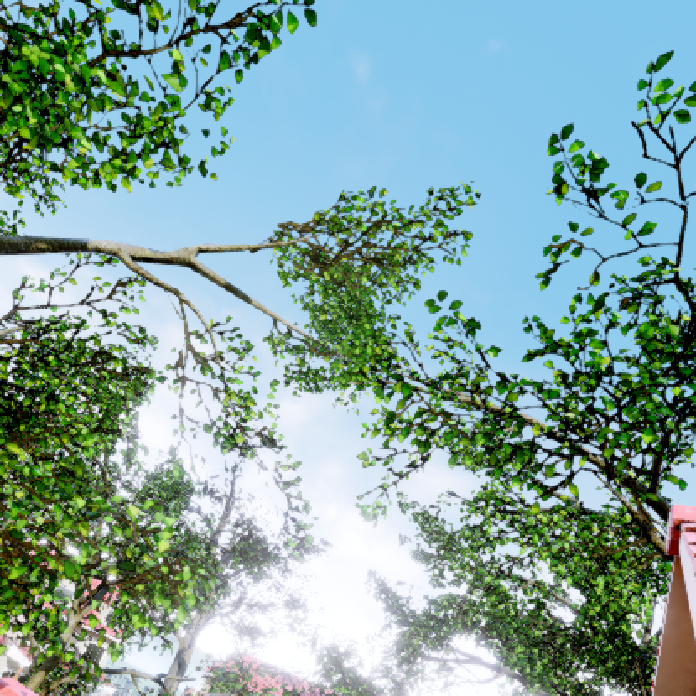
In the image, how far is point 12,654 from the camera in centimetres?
2829

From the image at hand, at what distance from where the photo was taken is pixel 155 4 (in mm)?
4321

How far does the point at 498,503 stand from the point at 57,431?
561 inches

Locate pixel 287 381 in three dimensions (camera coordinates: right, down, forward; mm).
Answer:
(-2616, 1588, 22325)

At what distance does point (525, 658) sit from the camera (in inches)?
427

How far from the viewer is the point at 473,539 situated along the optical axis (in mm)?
20289

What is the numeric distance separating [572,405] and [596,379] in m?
2.05

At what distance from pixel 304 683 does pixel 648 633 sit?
33.8 meters

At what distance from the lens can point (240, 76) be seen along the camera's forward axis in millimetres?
5724

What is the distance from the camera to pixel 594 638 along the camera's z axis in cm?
1183

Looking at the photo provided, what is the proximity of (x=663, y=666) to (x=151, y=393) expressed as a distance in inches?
272

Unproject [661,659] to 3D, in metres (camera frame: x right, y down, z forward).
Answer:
(2.29, 2.31, 3.82)

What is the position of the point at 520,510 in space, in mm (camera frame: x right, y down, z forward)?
(6901, 6754, 21527)

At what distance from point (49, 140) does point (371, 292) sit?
5982 mm

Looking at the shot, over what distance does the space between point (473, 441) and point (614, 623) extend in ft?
19.0

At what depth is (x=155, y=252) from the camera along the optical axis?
699 cm

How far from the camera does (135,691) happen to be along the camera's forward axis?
66.3 m

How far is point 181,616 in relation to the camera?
13.1 ft
